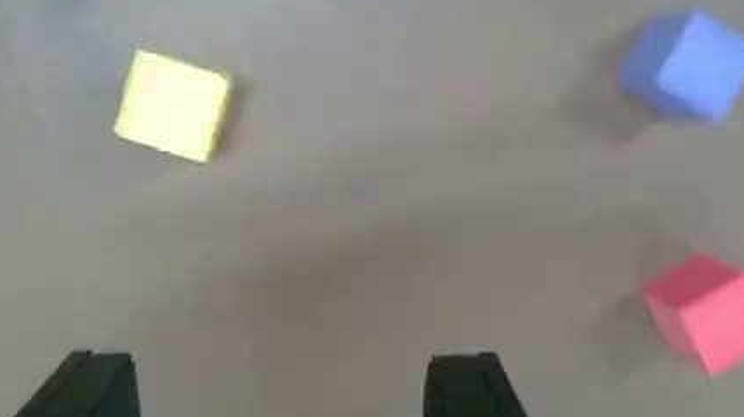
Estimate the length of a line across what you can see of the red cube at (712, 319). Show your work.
Physical size ≈ 8.4 cm
Endpoints: (684, 263), (734, 364)
Apparent size = √((734 − 684)² + (364 − 263)²) = 113 px
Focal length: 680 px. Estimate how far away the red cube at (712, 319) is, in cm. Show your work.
Distance from the camera = focal length × physical size ÷ apparent size = 680 × 8.4 ÷ 113 = 50.5 cm
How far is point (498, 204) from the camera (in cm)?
54.4
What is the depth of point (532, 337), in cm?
56.3
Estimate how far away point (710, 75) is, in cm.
48.6
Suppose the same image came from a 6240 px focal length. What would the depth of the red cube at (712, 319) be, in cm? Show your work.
Distance from the camera = focal length × physical size ÷ apparent size = 6240 × 8.4 ÷ 113 = 463.9 cm
